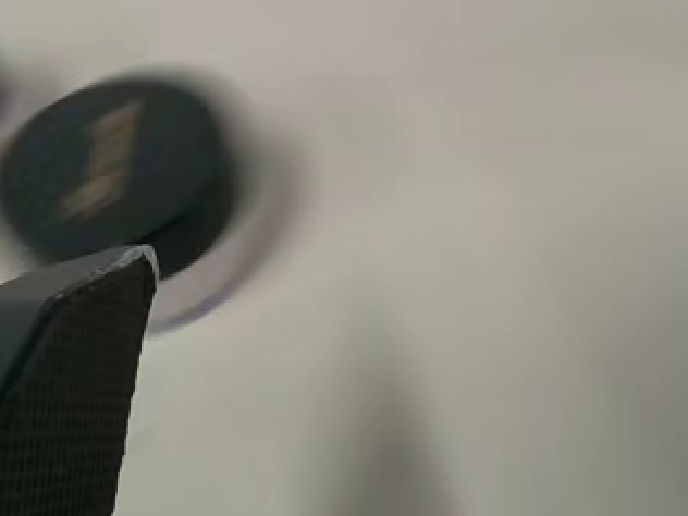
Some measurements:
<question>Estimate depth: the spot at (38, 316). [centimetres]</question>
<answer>Roughly 7.3cm</answer>
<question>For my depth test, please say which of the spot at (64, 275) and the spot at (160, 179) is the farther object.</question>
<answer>The spot at (160, 179)</answer>
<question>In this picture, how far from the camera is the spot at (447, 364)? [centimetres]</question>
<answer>Roughly 15.1cm</answer>
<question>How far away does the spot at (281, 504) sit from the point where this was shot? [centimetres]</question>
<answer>Roughly 14.2cm</answer>
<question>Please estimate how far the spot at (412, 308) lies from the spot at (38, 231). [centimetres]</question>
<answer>Roughly 6.9cm</answer>
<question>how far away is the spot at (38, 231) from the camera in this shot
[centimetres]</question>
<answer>Roughly 15.5cm</answer>
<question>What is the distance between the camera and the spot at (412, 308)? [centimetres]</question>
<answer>Roughly 15.9cm</answer>
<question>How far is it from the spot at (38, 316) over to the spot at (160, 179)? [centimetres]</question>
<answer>Roughly 8.6cm</answer>
